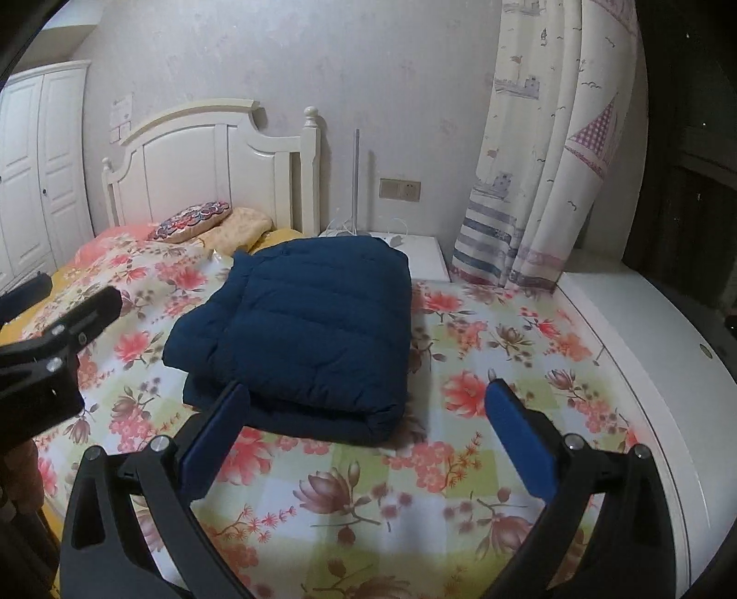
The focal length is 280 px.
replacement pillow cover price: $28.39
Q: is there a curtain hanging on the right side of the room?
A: yes, there's a pale patterned curtain hanging there.
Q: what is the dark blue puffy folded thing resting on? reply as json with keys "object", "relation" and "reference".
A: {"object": "dark blue puffy folded thing", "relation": "on", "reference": "flowery bed cover"}
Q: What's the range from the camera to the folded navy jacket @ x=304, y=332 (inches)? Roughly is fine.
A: 10 inches
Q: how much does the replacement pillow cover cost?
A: $28.39
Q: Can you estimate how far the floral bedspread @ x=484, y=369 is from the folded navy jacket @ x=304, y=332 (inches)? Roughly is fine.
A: 10 inches
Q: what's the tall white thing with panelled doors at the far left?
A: it's a wardrobe.
